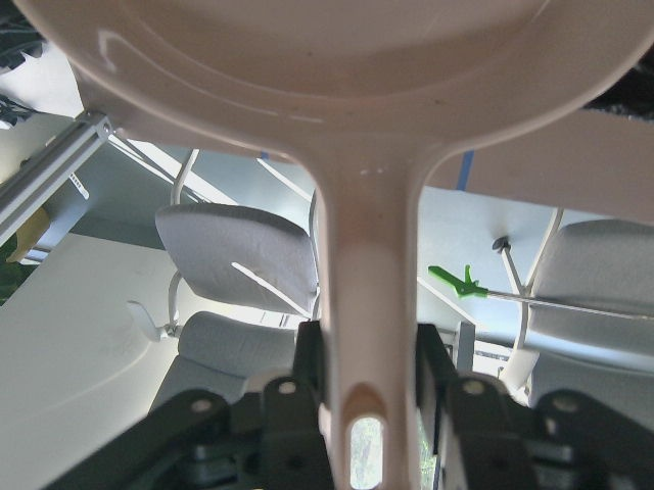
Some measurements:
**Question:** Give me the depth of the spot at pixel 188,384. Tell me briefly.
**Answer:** I'd say 147.4 cm.

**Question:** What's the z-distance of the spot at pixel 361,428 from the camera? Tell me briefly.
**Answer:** Approximately 14.1 cm.

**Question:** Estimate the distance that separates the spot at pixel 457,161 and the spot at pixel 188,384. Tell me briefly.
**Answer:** About 124.9 cm.

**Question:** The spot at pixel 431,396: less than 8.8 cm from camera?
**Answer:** no

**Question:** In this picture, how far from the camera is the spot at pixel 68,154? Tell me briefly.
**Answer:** About 60.3 cm from the camera.

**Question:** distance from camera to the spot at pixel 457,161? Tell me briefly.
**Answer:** Depth: 50.0 cm.

